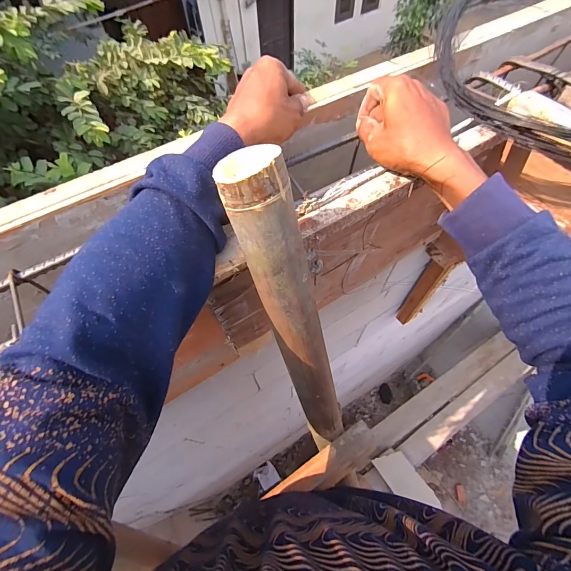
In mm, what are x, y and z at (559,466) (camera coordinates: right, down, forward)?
(183, 121, 212)

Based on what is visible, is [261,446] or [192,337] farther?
[261,446]

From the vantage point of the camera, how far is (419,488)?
176.7 cm

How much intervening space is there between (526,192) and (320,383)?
405 mm

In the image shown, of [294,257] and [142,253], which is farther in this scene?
[294,257]

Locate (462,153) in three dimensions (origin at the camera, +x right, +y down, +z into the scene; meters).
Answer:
(0.164, -0.122, 0.294)

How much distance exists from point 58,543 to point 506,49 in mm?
742

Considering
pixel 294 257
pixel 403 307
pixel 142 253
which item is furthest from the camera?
pixel 403 307

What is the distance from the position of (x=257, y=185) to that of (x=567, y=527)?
29.0cm

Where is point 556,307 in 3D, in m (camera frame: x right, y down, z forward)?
(0.223, 0.018, 0.261)

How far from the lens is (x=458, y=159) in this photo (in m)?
0.290

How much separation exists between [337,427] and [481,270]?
0.325 metres

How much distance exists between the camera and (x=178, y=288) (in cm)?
24.8

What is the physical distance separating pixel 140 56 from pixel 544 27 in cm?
232.0

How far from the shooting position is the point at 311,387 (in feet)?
1.306

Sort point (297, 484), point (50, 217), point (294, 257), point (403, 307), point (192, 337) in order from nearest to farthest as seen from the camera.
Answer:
point (294, 257) → point (50, 217) → point (192, 337) → point (297, 484) → point (403, 307)

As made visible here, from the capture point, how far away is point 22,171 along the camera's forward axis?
70.56 inches

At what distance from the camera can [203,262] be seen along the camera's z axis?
271 millimetres

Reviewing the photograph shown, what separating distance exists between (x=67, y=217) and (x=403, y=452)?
2090mm

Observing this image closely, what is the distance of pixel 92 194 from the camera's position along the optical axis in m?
0.331

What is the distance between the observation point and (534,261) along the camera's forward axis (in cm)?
26.8

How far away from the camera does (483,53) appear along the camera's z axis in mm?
463

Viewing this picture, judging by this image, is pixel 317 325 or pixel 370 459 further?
pixel 370 459
